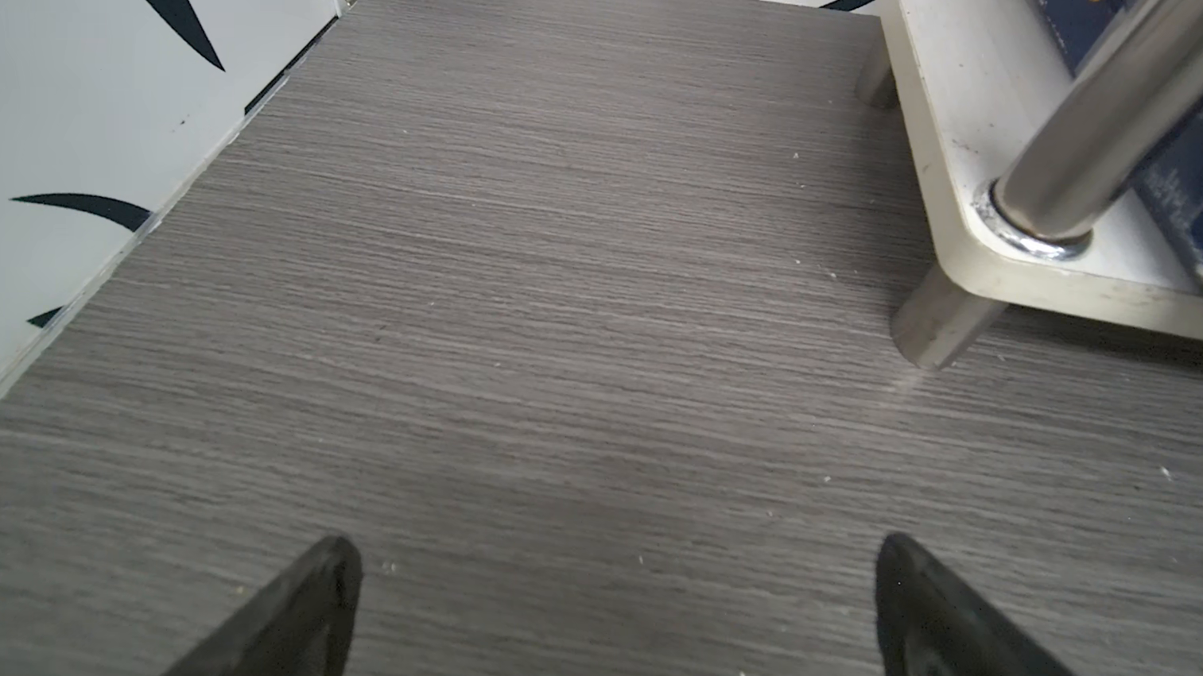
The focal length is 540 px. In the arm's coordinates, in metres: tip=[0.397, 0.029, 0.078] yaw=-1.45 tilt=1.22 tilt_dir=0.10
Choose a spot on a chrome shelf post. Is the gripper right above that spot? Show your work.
Chrome shelf post: at (1115, 124)
Where the gripper would land: (593, 650)
Gap right in the picture ~ 0.119 m
Gap up in the picture ~ 0.080 m
Picture right, in the arm's axes = (cos(yaw), sin(yaw)) = (cos(-1.45), sin(-1.45)) = (0.121, -0.993)
Picture up, in the arm's axes = (-sin(yaw), cos(yaw)) = (0.993, 0.121)
Move = gap right * picture right + gap up * picture up = 0.119 * (0.121, -0.993) + 0.080 * (0.993, 0.121) = (0.094, -0.108) m
New position = tip + move = (0.397, 0.029) + (0.094, -0.108) = (0.491, -0.079) m
Distance to move = sqrt(0.094**2 + (-0.108)**2) = 0.143 m
Lined up (within 0.02 m)? 0.143 >= 0.02, so no
